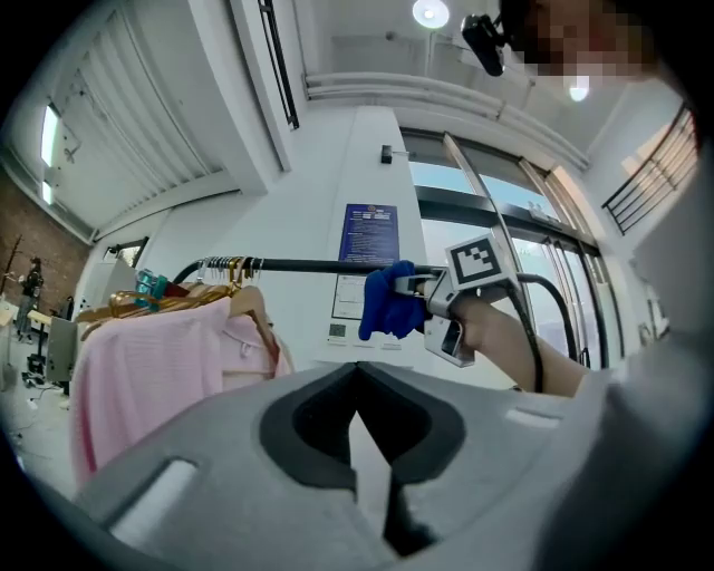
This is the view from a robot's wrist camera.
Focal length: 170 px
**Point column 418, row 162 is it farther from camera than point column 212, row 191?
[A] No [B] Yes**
B

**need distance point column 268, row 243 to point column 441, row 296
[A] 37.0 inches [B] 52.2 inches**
A

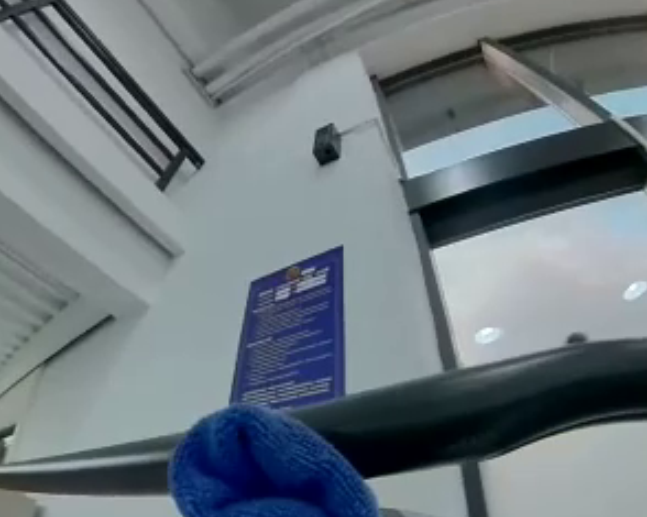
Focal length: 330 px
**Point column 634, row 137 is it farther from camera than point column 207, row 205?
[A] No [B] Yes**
A

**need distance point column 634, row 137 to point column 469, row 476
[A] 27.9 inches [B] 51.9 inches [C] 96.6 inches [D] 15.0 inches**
B

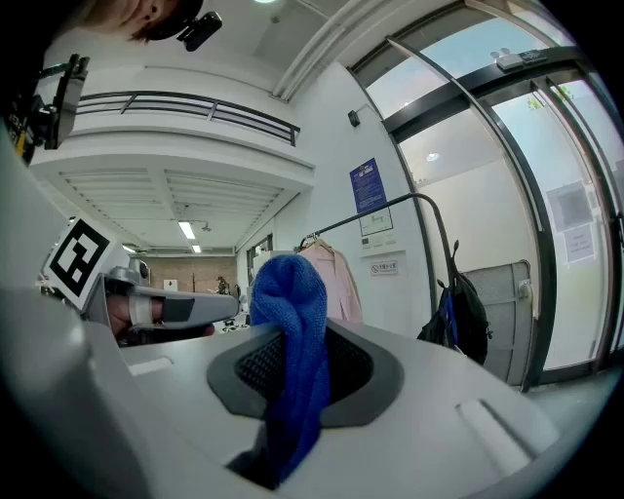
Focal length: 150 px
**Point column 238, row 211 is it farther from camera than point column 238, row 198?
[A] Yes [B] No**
A

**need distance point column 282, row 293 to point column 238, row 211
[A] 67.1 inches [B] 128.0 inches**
B

